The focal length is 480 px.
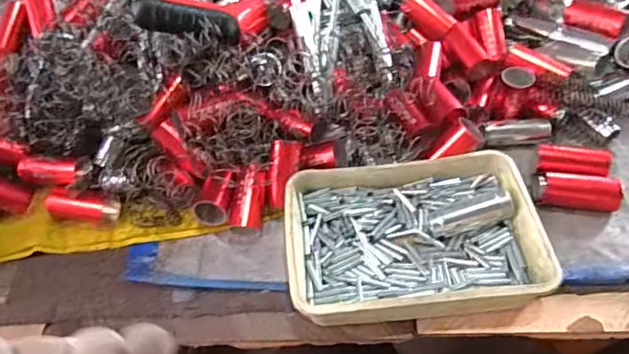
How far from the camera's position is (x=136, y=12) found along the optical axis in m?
0.47

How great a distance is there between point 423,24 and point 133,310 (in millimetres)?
412

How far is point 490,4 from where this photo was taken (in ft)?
1.78

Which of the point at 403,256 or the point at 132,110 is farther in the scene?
the point at 132,110

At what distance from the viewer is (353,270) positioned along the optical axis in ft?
1.31

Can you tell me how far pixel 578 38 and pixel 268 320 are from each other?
423 mm

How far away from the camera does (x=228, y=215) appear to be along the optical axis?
1.422ft

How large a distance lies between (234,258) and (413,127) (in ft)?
0.68

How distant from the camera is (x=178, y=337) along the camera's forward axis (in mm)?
391

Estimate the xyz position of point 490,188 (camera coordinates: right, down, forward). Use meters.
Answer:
(0.160, 0.011, 0.439)

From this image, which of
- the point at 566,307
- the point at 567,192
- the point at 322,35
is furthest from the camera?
the point at 322,35

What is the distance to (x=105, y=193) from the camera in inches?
18.69

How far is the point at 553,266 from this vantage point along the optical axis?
0.36 meters

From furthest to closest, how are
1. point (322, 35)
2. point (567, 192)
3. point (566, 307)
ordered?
point (322, 35), point (567, 192), point (566, 307)

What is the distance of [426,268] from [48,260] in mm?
342

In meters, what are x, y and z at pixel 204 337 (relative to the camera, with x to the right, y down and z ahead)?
(-0.090, 0.131, 0.394)

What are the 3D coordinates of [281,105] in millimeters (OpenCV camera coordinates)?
(-32, -69, 464)

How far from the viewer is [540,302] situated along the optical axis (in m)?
0.38

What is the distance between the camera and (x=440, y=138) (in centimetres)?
45.5

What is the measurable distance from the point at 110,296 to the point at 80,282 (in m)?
0.04

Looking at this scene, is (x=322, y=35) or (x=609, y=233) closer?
(x=609, y=233)

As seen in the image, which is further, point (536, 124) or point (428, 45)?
point (428, 45)

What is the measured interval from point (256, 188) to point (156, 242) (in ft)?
0.35
